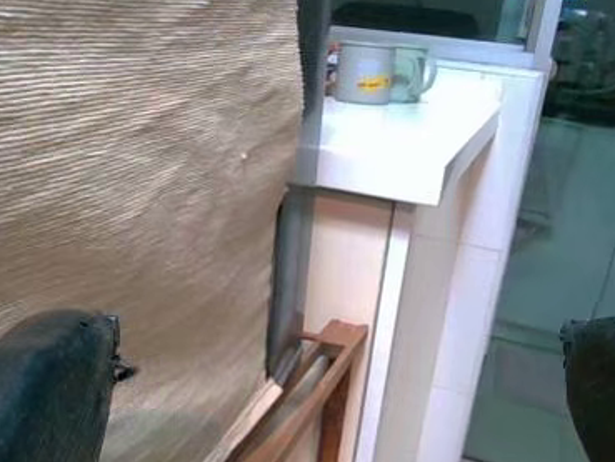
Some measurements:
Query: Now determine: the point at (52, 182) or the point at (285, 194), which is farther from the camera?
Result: point at (285, 194)
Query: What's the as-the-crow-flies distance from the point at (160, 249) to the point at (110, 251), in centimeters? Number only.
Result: 3.4
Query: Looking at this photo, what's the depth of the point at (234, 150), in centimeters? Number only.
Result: 30.9
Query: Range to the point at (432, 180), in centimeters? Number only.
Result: 58.3
